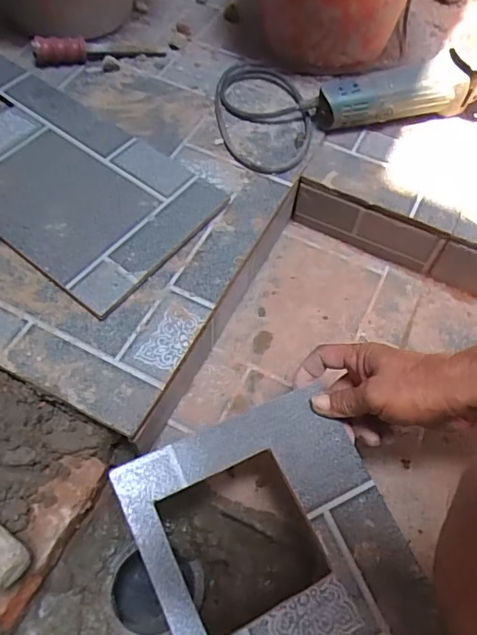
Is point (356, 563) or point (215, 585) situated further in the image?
point (215, 585)

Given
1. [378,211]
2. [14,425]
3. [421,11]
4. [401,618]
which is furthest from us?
[421,11]

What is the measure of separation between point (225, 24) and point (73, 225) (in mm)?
469

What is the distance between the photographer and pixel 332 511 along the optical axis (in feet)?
1.394

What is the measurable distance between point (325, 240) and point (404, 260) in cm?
10.5

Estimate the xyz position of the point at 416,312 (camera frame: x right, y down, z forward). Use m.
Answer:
(0.223, -0.006, 0.625)

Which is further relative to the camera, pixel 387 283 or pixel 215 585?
pixel 387 283

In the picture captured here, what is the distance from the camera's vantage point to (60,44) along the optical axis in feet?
2.289

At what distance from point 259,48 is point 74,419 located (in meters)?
0.620

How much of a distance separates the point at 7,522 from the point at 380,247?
50.9 centimetres

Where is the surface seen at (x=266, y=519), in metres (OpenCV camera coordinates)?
(0.028, 0.201, 0.497)

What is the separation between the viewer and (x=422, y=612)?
41.1cm

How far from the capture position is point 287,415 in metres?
0.455

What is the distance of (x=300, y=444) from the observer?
1.465ft

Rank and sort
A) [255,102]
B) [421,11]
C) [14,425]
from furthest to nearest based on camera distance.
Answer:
[421,11], [255,102], [14,425]

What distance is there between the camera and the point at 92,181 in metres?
0.591

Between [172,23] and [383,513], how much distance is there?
75.1cm

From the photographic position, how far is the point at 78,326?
505 millimetres

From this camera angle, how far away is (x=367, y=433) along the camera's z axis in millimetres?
453

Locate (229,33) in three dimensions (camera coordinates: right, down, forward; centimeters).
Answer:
(-1.4, -45.9, 80.4)

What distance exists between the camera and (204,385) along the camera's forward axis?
0.564 m

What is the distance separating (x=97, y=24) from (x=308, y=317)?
0.575m

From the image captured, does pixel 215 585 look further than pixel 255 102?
No
